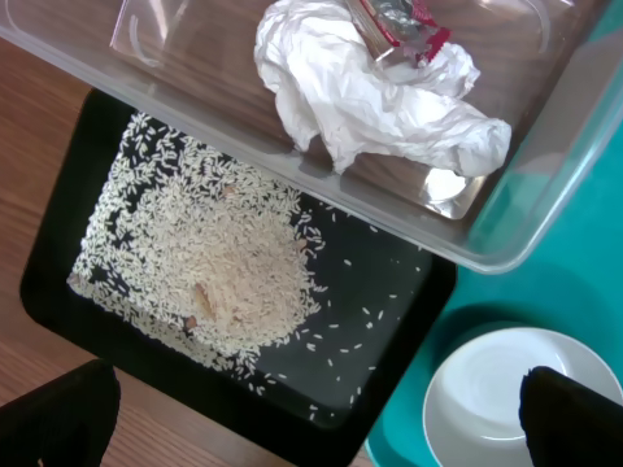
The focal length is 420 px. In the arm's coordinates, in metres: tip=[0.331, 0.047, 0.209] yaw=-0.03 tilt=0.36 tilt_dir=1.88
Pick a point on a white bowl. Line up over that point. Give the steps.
White bowl: pixel (474, 435)
Where the gripper would land: (357, 246)
Error right in the image ≈ 0.089 m
Error up in the image ≈ -0.139 m
Image right, in the arm's axes = (cos(yaw), sin(yaw)) = (cos(-0.03), sin(-0.03)) = (1.000, -0.030)
Image up, in the arm's axes = (-sin(yaw), cos(yaw)) = (0.030, 1.000)
Move = error right * image right + error up * image up = 0.089 * (1.000, -0.030) + (-0.139) * (0.030, 1.000) = (0.085, -0.142) m
Goal = tip + move = (0.331, 0.047) + (0.085, -0.142) = (0.416, -0.095) m
Length of the move = sqrt(0.085^2 + (-0.142)^2) = 0.165 m
Lined up already (within 0.02 m)? 0.165 >= 0.02, so no
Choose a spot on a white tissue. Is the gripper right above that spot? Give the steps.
White tissue: pixel (391, 110)
Where the gripper would land: (357, 246)
Error right in the image ≈ 0.019 m
Error up in the image ≈ 0.087 m
Image right, in the arm's axes = (cos(yaw), sin(yaw)) = (cos(-0.03), sin(-0.03)) = (1.000, -0.030)
Image up, in the arm's axes = (-sin(yaw), cos(yaw)) = (0.030, 1.000)
Move = error right * image right + error up * image up = 0.019 * (1.000, -0.030) + 0.087 * (0.030, 1.000) = (0.022, 0.086) m
Goal = tip + move = (0.331, 0.047) + (0.022, 0.086) = (0.353, 0.133) m
Length of the move = sqrt(0.022^2 + 0.086^2) = 0.089 m
Lined up (within 0.02 m)? 0.089 >= 0.02, so no
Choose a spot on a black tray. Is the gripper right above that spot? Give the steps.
Black tray: pixel (322, 441)
Where the gripper would land: (357, 246)
Error right in the image ≈ -0.023 m
Error up in the image ≈ -0.153 m
Image right, in the arm's axes = (cos(yaw), sin(yaw)) = (cos(-0.03), sin(-0.03)) = (1.000, -0.030)
Image up, in the arm's axes = (-sin(yaw), cos(yaw)) = (0.030, 1.000)
Move = error right * image right + error up * image up = -0.023 * (1.000, -0.030) + (-0.153) * (0.030, 1.000) = (-0.028, -0.152) m
Goal = tip + move = (0.331, 0.047) + (-0.028, -0.152) = (0.303, -0.105) m
Length of the move = sqrt((-0.028)^2 + (-0.152)^2) = 0.155 m
Lined up (within 0.02 m)? 0.155 >= 0.02, so no
